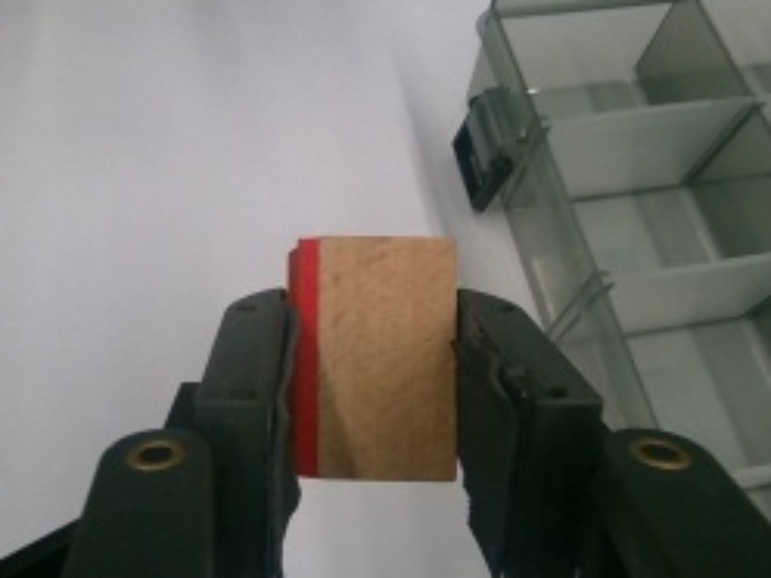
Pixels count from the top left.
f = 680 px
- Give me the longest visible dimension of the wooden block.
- 1 inch.
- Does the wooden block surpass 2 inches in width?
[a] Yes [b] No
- b
